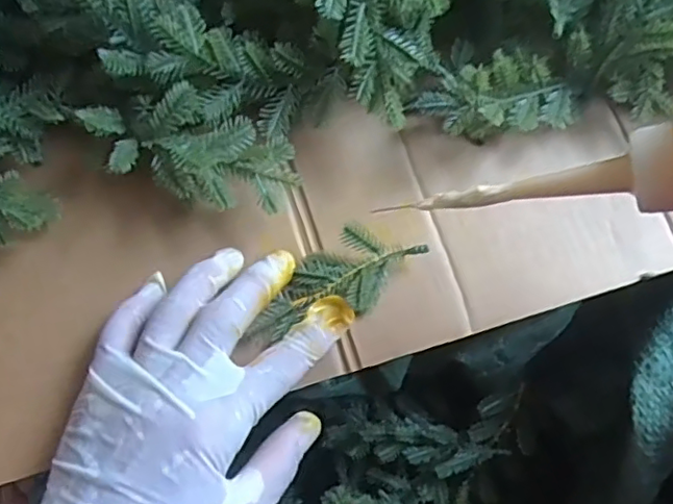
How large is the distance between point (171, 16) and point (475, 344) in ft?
0.91

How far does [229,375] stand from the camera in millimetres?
266

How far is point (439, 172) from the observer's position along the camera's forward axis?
341 mm

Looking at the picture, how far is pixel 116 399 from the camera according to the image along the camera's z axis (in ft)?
0.85

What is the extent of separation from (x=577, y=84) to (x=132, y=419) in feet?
0.93

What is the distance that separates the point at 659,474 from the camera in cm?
37.7

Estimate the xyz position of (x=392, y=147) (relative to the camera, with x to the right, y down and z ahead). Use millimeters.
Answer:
(30, -57, 344)

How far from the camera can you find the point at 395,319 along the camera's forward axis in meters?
0.32

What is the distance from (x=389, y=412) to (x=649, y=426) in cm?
17.3

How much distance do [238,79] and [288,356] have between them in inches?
5.29

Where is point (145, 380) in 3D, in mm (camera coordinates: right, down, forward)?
(-79, 53, 262)

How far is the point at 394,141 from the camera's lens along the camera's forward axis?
34.5 cm

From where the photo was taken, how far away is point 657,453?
36.8 cm

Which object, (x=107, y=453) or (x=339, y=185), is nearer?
(x=107, y=453)

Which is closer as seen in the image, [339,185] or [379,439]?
[339,185]

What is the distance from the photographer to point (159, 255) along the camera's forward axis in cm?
31.6

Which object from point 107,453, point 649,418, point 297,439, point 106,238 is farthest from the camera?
point 649,418

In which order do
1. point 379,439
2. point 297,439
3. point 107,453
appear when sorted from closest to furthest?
1. point 107,453
2. point 297,439
3. point 379,439

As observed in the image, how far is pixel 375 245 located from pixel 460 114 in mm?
77

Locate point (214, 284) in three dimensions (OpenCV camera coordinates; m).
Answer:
(-0.057, 0.015, 0.292)

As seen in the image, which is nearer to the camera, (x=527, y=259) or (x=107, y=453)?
(x=107, y=453)

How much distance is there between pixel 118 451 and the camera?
0.819 ft
